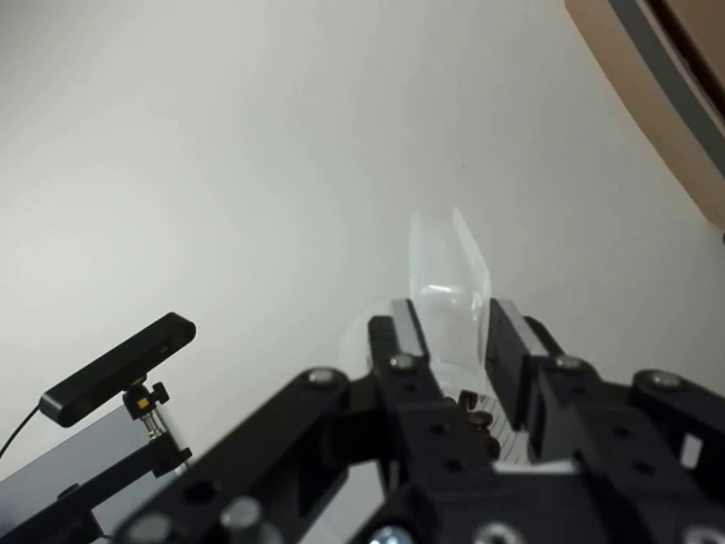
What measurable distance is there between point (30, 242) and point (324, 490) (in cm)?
181.8

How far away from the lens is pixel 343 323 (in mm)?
1424

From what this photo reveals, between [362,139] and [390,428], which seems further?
[362,139]

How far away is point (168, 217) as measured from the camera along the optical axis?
151.7 centimetres

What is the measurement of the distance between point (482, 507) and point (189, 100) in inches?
61.33

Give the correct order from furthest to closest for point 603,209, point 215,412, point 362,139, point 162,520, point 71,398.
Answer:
point 215,412
point 362,139
point 603,209
point 71,398
point 162,520

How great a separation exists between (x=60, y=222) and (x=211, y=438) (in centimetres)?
77.1

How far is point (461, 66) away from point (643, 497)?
1.339 metres

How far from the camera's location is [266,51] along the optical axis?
1.415 metres

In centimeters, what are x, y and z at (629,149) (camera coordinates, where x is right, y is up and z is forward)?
(57.5, 26.5, 121.3)

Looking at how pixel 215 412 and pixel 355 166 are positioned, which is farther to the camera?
pixel 215 412

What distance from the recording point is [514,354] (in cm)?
13.9

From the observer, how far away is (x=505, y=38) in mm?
1279

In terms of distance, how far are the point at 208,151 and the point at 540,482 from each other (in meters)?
1.490

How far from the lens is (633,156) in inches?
47.64

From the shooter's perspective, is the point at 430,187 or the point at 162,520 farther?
the point at 430,187

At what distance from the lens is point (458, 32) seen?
130.0cm

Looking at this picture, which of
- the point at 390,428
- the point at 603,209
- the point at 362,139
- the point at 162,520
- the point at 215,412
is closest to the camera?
the point at 162,520

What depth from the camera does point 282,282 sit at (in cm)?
145.3

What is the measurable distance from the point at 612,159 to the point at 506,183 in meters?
0.226

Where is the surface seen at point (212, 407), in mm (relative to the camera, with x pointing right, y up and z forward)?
(-428, -387, 1568)

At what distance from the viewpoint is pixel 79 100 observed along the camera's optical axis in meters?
1.551

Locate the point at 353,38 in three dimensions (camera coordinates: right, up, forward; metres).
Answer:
(-0.024, 0.573, 1.357)
